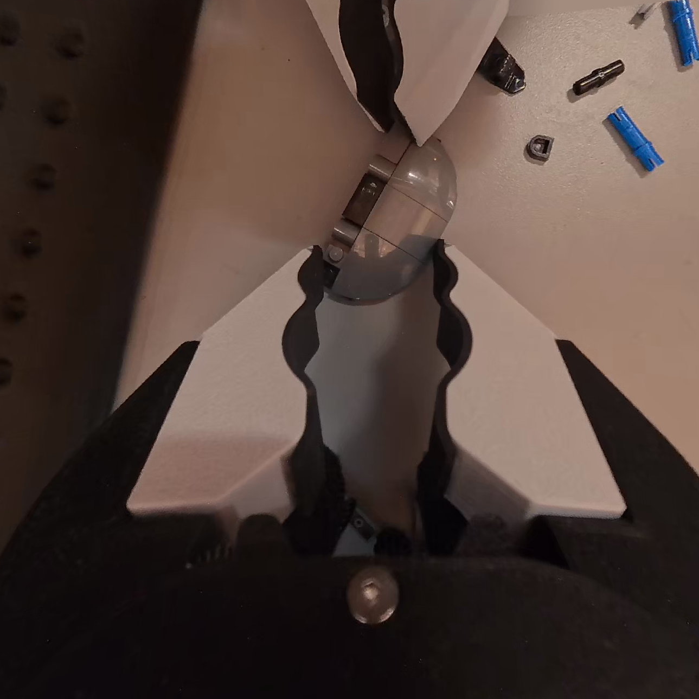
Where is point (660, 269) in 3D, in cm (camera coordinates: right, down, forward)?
(10.7, -2.8, 14.1)

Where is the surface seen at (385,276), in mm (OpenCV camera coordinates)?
(13, -26, 146)

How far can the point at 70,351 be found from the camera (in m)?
0.15

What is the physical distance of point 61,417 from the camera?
0.525ft

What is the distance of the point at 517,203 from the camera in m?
0.14

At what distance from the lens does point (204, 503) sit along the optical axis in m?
0.07

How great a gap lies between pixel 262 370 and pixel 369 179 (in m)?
0.08

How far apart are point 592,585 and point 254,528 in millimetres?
42

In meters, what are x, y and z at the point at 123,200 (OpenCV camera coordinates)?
(-0.077, -0.053, 0.150)

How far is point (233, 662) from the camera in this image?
0.164 ft

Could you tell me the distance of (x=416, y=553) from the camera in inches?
6.53

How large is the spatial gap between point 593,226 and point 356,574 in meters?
0.14

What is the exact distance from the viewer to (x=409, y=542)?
0.17m

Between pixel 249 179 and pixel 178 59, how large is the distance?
0.05 metres

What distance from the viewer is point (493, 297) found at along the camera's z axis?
0.338ft

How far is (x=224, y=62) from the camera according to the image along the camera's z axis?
5.92 inches

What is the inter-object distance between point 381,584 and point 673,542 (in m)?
0.04
